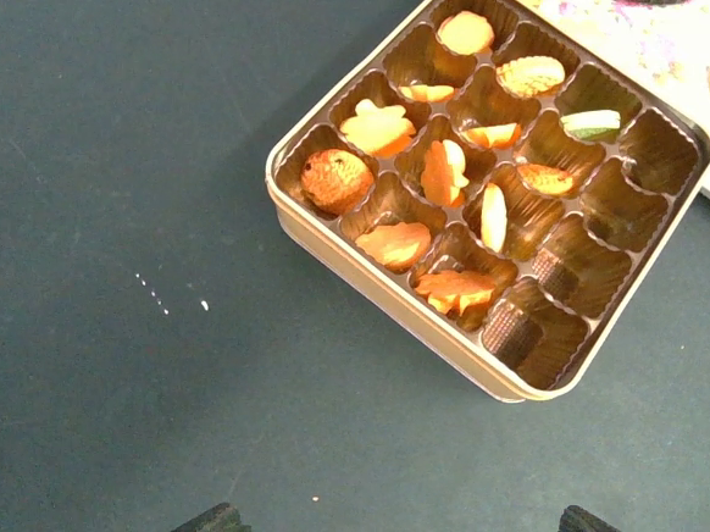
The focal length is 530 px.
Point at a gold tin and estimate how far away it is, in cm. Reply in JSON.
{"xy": [588, 236], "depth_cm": 27.3}
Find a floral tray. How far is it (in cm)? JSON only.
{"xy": [660, 43], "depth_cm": 36.9}
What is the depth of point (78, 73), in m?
0.33
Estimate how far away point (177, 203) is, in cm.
30.5
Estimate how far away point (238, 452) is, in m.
0.27
